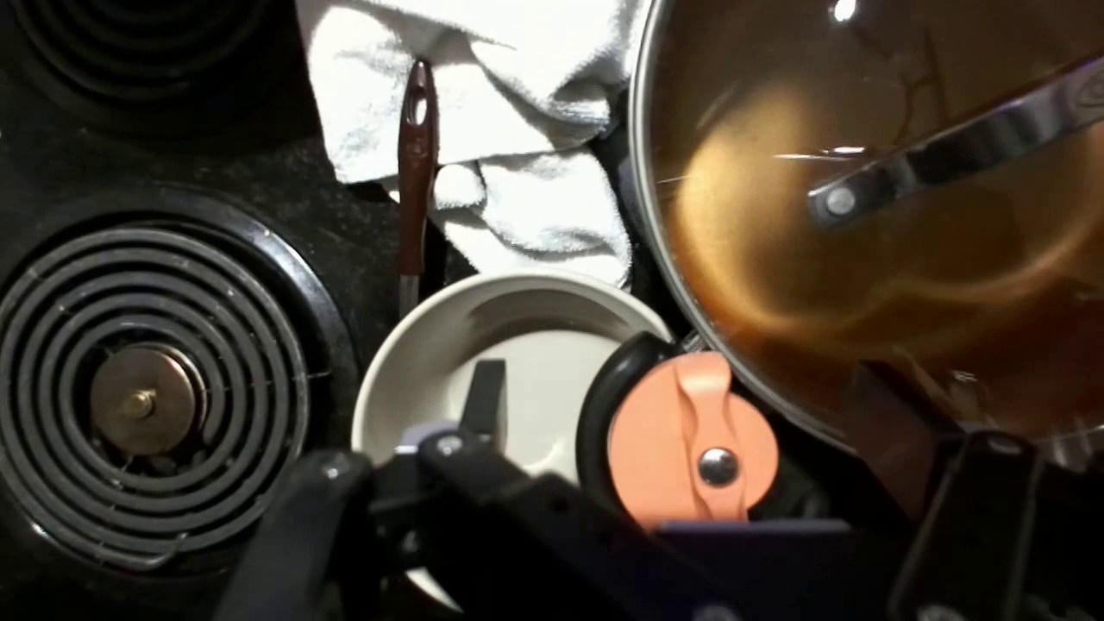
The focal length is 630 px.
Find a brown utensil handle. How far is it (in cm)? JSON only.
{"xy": [419, 102], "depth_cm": 29.3}
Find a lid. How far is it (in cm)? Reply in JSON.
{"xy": [918, 106], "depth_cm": 29.2}
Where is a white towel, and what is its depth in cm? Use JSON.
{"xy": [530, 59], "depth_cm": 24.8}
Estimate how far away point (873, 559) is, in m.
0.09
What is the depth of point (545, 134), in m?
0.28
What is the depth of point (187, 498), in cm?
34.5
